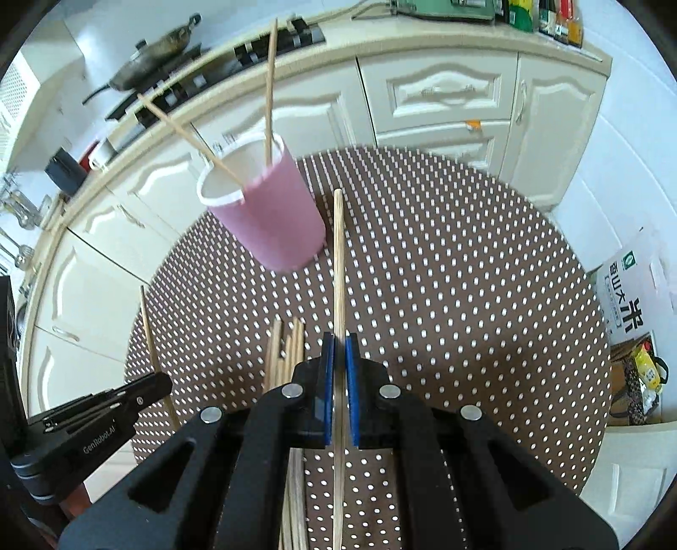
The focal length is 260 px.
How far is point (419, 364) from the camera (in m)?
0.185
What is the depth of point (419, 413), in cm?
6.6
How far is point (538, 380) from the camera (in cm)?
14.9
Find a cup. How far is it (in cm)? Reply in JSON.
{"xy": [271, 214], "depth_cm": 18.6}
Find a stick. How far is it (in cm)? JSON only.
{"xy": [180, 130], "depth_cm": 17.1}
